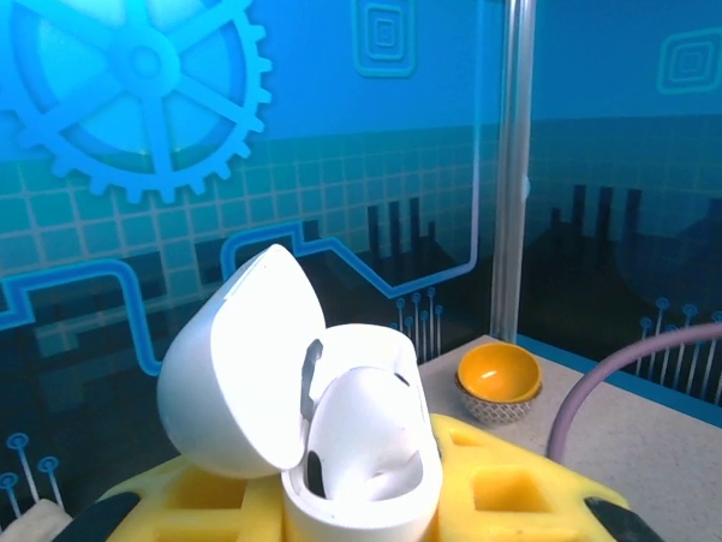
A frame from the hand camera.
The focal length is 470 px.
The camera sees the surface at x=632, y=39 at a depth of 0.674 m.
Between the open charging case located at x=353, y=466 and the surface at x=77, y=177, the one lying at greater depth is the surface at x=77, y=177.
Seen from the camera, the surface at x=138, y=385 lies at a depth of 0.539 m.
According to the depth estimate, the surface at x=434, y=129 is 0.747 m from the camera.
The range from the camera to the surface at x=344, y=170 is 0.658 m.
